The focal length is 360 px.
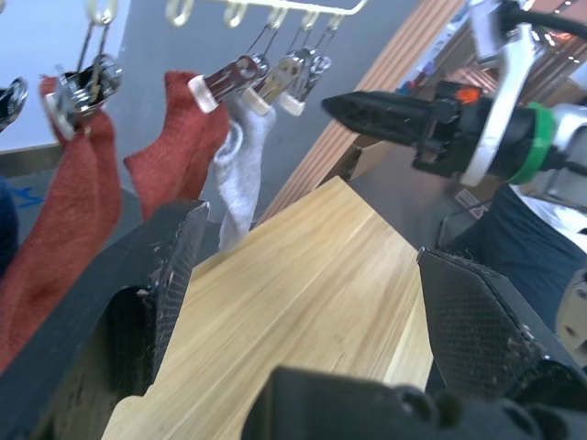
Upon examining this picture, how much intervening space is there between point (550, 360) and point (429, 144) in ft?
0.69

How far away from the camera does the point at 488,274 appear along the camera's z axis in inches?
3.18

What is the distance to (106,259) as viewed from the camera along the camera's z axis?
0.07 metres

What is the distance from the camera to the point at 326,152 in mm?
512

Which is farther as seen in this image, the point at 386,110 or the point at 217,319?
the point at 217,319

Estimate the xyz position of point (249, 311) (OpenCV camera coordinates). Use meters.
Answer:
(-0.042, 0.099, 0.395)

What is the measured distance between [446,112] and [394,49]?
1.218ft

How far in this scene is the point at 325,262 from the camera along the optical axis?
0.49m

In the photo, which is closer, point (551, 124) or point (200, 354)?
point (551, 124)

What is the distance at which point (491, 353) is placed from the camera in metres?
0.07

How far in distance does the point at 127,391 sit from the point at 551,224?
3.018ft

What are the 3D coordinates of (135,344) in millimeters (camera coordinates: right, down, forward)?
(-28, 23, 66)

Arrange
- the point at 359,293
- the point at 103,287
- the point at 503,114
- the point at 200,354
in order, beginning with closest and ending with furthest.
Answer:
the point at 103,287, the point at 503,114, the point at 200,354, the point at 359,293

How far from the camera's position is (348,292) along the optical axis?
47.0cm

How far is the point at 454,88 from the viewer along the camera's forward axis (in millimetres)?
241

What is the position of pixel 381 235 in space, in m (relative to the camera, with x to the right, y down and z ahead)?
(0.152, 0.025, 0.595)

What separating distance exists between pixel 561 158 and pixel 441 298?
0.20 m

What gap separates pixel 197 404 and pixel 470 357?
290mm

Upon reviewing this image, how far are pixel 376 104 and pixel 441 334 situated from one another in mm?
196

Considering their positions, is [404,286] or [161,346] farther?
[404,286]

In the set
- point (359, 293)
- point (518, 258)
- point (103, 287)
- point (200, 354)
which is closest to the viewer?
point (103, 287)

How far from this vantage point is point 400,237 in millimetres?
629

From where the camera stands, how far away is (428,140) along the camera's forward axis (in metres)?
0.25
